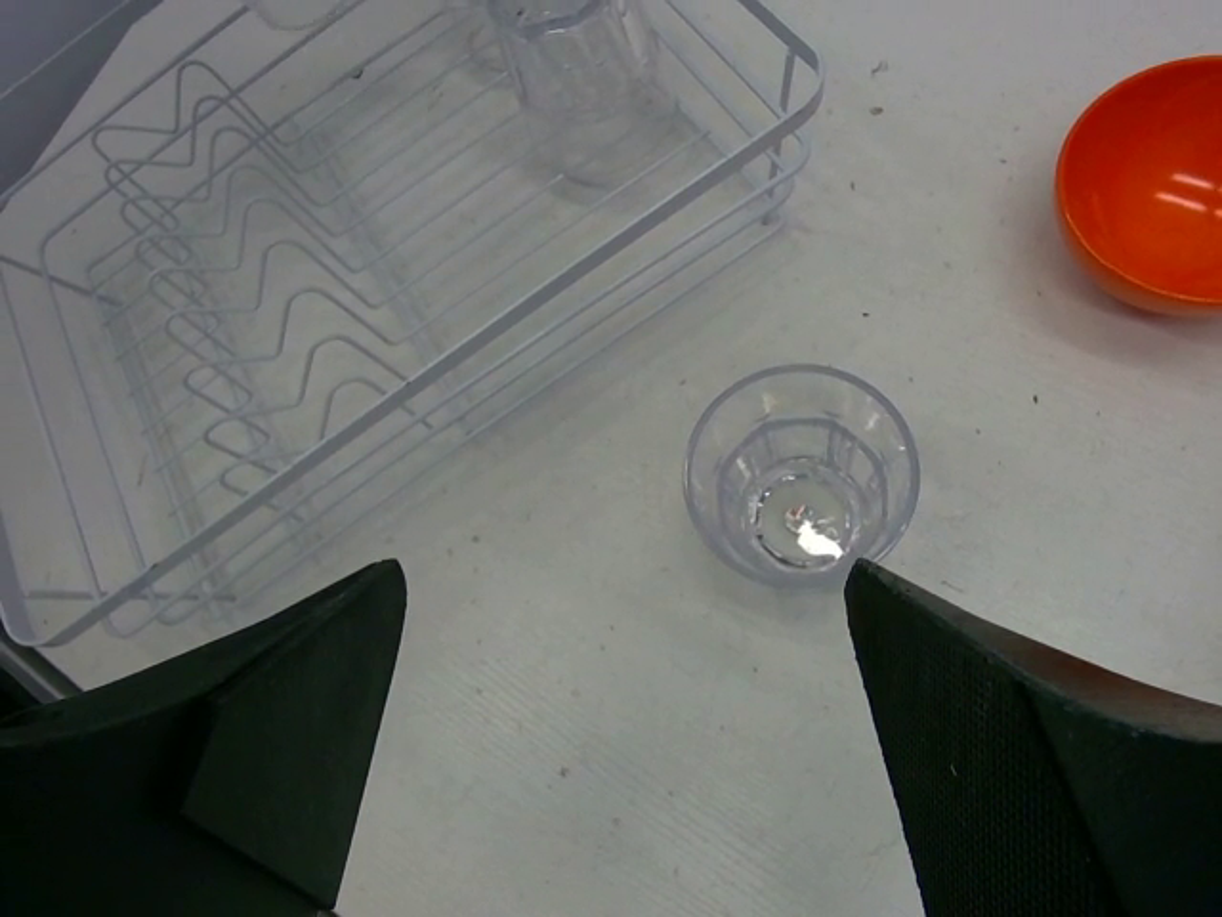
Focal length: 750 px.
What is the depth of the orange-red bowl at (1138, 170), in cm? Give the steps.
Physical size ≈ 9.8 cm
Opposite edges: (1138, 73), (1138, 306)
Size in the image = 306 - 73 = 233 px
Depth = focal length * physical size / size in the image = 750 * 9.8 / 233 = 31.5 cm
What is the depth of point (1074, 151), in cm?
31.0
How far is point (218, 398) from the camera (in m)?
0.454
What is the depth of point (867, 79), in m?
0.403
